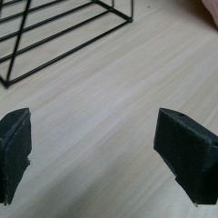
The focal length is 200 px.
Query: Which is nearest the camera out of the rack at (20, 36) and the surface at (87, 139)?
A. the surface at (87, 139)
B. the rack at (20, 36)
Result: A
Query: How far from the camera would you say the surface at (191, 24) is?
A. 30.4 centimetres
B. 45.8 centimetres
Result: A
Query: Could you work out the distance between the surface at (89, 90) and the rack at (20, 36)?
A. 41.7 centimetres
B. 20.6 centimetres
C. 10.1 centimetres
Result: C
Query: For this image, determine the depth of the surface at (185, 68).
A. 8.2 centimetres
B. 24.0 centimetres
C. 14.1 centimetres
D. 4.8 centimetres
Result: B
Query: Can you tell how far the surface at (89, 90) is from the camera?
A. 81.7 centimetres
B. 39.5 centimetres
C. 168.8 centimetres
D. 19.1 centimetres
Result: D
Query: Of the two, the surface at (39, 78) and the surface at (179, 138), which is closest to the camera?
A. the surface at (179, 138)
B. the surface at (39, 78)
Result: A
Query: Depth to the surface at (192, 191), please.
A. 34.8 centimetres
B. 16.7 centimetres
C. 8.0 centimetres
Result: C
